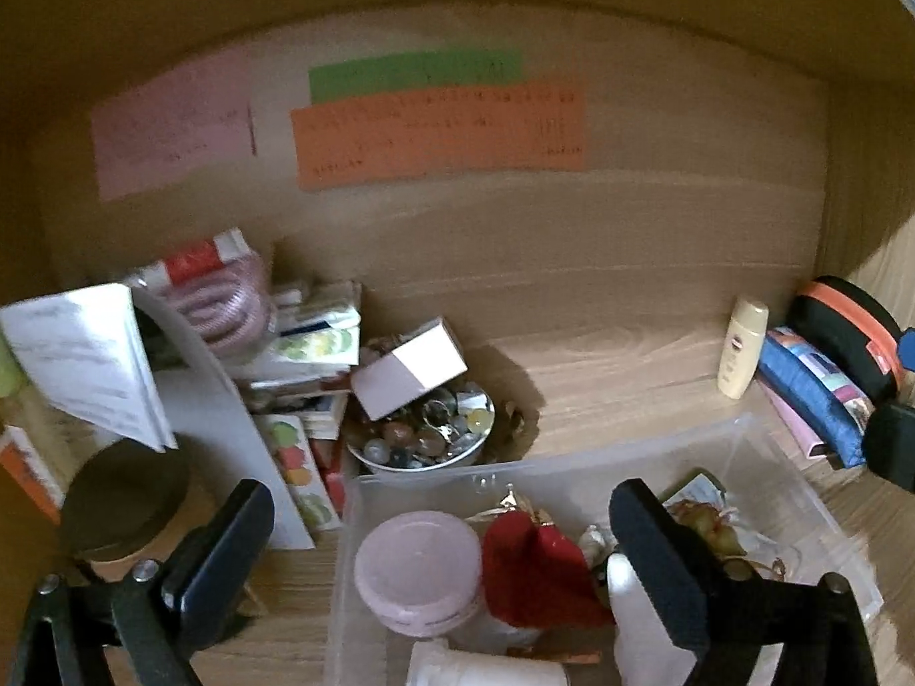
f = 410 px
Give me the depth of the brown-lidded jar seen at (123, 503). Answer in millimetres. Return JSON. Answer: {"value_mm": 148}
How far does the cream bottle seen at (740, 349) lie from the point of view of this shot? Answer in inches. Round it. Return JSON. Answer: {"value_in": 12}
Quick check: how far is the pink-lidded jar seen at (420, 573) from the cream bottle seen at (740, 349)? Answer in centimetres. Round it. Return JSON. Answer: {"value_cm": 35}
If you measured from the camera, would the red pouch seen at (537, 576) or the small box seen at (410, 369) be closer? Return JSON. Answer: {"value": "red pouch"}
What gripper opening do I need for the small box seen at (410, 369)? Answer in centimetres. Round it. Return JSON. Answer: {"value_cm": 3}
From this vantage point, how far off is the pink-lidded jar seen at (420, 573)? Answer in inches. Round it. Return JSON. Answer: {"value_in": 6}
